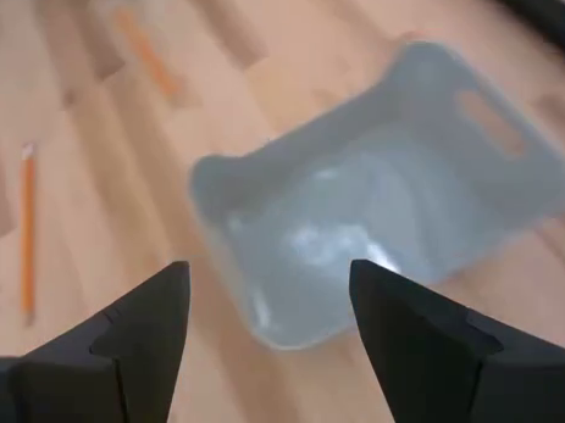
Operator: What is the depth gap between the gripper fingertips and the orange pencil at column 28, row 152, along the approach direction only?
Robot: Still 12.2 in.
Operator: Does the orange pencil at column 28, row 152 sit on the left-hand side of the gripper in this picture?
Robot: yes
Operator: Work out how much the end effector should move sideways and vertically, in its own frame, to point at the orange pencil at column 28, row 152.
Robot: The gripper should go 8.8 in left and 1.5 in down.
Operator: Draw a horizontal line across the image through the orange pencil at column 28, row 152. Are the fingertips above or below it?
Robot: The fingertips appear below the orange pencil at column 28, row 152 in the image.
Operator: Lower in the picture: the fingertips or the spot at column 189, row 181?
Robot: In the picture, the fingertips appear lower than the spot at column 189, row 181.
